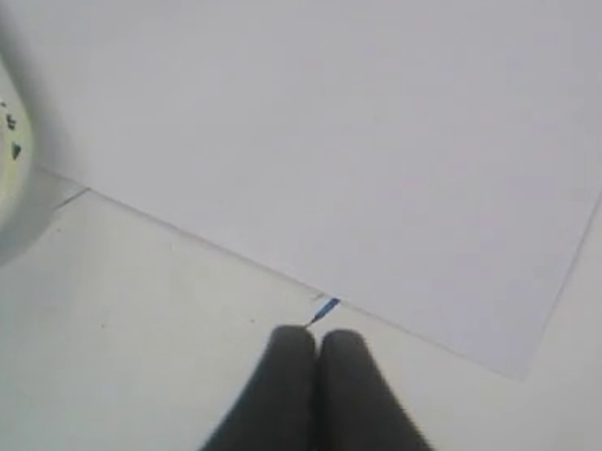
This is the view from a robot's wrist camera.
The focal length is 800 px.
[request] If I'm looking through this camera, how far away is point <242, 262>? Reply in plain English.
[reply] The camera sees point <242, 262> at a depth of 24.8 centimeters.
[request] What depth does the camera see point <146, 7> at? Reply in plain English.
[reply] The distance from the camera to point <146, 7> comes out to 26.3 centimeters.
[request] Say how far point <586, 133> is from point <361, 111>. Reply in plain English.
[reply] The straight-line distance between point <586, 133> and point <361, 111> is 7.1 centimeters.
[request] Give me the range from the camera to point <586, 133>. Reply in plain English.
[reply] The camera sees point <586, 133> at a depth of 25.0 centimeters.
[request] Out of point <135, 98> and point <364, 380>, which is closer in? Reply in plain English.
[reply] Between point <135, 98> and point <364, 380>, the one closer to the camera is point <364, 380>.
